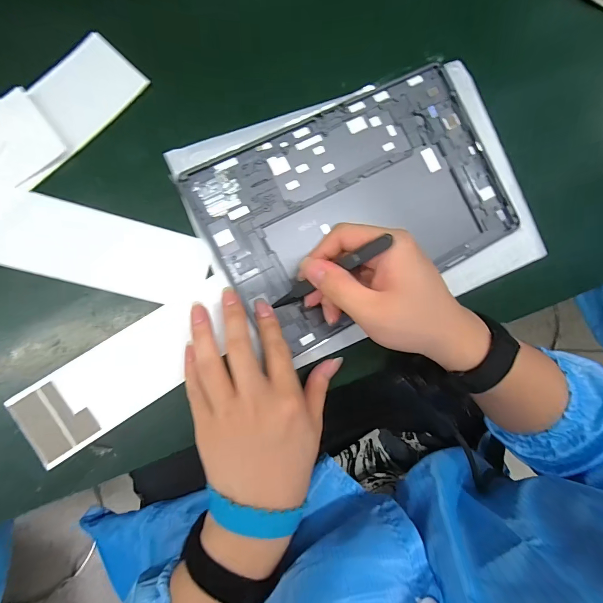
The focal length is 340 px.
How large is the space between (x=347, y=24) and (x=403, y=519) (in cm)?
47.2

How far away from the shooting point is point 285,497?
22.2 cm

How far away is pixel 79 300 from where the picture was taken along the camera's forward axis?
0.828 ft

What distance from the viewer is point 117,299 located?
259mm

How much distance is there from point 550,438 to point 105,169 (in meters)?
0.406

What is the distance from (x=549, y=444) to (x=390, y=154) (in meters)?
0.271

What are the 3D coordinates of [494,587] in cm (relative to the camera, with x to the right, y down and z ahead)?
(10.3, 15.2, 18.1)

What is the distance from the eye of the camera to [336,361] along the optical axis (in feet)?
0.879

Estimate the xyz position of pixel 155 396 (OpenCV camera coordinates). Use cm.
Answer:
(-11.0, 7.2, 26.0)

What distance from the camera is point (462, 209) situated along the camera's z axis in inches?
12.24

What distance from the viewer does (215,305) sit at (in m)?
0.264

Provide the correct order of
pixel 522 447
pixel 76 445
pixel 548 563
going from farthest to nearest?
pixel 522 447
pixel 76 445
pixel 548 563

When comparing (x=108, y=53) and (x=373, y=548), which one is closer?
(x=373, y=548)

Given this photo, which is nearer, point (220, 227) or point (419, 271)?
point (419, 271)

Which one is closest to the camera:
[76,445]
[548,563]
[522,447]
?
[548,563]

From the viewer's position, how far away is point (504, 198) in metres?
0.313

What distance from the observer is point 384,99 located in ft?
0.986

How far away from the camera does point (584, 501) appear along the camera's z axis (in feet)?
0.711

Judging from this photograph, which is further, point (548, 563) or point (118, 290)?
point (118, 290)

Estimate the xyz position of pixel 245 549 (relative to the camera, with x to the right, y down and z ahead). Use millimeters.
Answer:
(-37, 166, 229)

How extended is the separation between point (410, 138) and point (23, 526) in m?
1.145

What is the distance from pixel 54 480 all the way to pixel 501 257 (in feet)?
1.319

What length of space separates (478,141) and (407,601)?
13.77 inches
